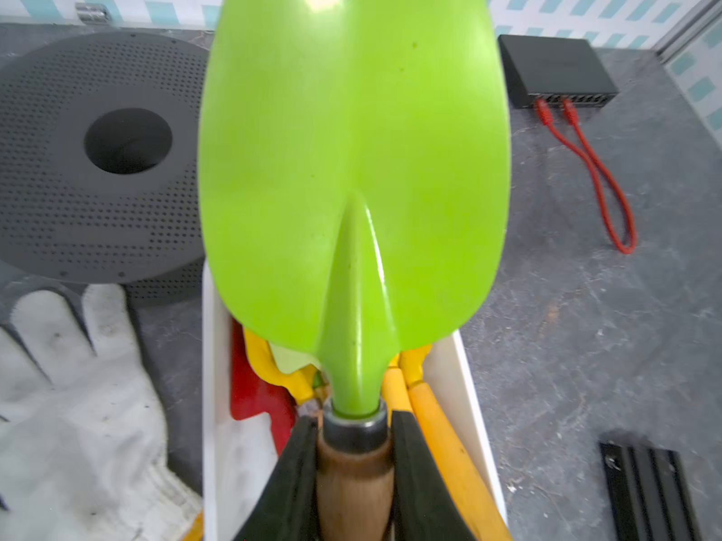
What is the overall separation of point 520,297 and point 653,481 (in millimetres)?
166

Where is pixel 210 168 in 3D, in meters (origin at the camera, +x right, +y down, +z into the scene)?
(-0.029, -0.018, 0.057)

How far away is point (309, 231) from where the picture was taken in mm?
61

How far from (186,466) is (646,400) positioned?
41.1cm

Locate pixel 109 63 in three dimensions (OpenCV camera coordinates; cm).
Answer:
(-18.8, -14.5, 21.6)

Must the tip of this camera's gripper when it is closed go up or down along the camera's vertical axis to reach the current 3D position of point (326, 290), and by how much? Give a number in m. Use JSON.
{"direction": "up", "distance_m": 0.044}

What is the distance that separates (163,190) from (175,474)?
180 millimetres

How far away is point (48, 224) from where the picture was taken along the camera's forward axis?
174 millimetres

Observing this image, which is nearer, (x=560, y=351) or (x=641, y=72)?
(x=560, y=351)

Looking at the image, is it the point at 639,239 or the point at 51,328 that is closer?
the point at 51,328

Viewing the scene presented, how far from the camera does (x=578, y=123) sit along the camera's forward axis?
43.2 centimetres

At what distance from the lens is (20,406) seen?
19.0 cm

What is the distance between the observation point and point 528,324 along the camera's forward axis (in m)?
0.306

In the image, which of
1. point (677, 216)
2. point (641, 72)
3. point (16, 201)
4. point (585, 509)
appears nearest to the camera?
point (16, 201)

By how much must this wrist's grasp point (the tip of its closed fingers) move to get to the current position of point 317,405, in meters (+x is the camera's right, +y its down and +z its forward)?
(-0.027, 0.038, 0.111)

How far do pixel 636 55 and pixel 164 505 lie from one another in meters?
0.851

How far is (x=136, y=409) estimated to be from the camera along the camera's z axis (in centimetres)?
20.4

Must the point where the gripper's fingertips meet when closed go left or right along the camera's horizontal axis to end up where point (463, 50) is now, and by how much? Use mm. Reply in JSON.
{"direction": "right", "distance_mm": 21}

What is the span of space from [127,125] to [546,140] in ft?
1.521

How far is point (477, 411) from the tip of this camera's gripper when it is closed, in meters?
0.136

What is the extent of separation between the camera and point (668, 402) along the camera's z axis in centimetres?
31.3

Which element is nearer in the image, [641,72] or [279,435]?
[279,435]

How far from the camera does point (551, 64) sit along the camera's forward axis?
0.421 m

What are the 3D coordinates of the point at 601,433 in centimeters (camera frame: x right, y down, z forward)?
(21.8, 13.8, 28.6)

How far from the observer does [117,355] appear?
0.697ft

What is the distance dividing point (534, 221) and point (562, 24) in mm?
379

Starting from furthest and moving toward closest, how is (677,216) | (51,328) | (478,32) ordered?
(677,216)
(51,328)
(478,32)
